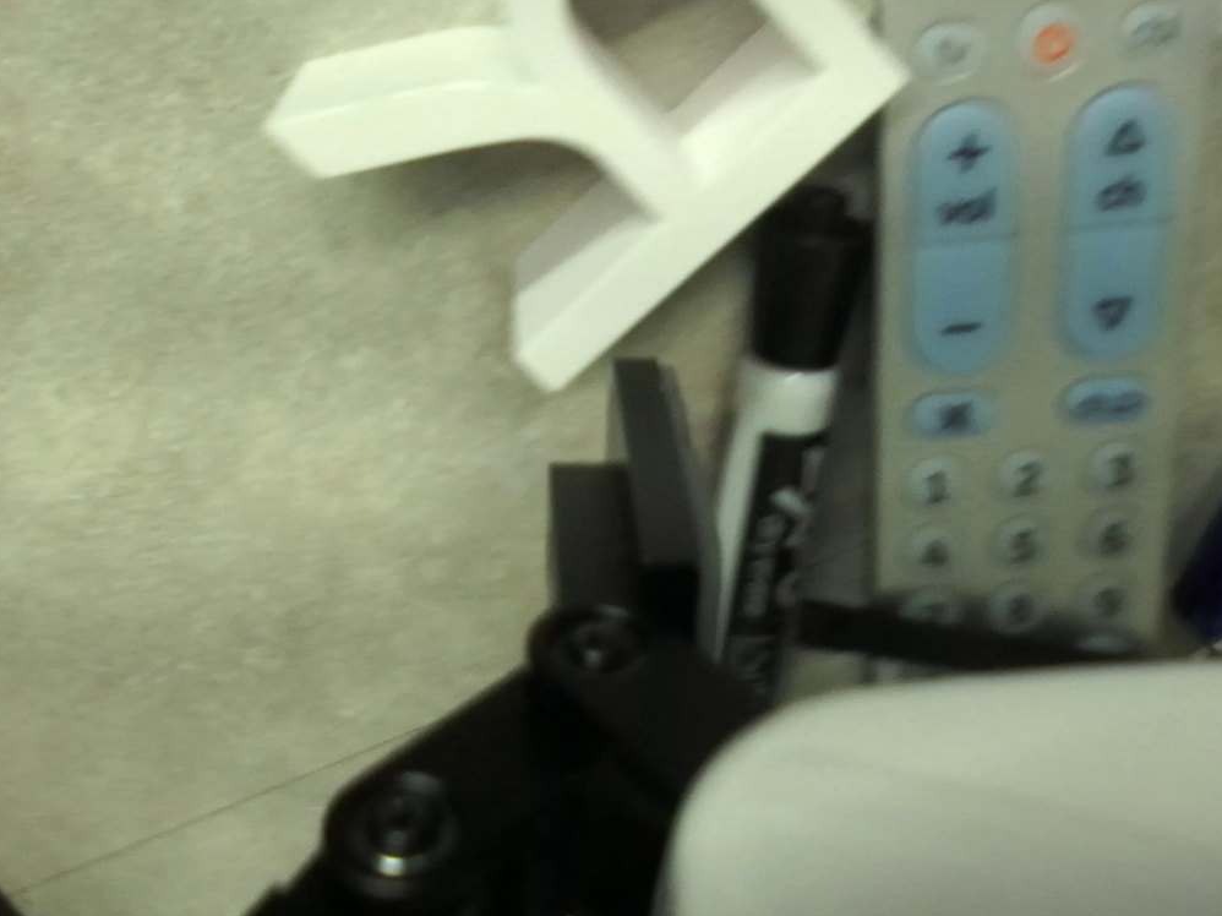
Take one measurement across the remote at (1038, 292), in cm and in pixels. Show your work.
Physical size: about 4.8 cm
Edge pixels: (877, 277), (1184, 306)
Size in pixels = sqrt((1184 - 877)^2 + (306 - 277)^2) = 308 px
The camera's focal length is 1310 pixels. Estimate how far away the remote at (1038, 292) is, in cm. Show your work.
Depth = focal length * physical size / size in pixels = 1310 * 4.8 / 308 = 20.4 cm
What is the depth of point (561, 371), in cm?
18.6
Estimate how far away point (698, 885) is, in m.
0.07
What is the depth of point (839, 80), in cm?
16.9
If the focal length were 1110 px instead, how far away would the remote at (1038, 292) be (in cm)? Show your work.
Depth = focal length * physical size / size in pixels = 1110 * 4.8 / 308 = 17.3 cm
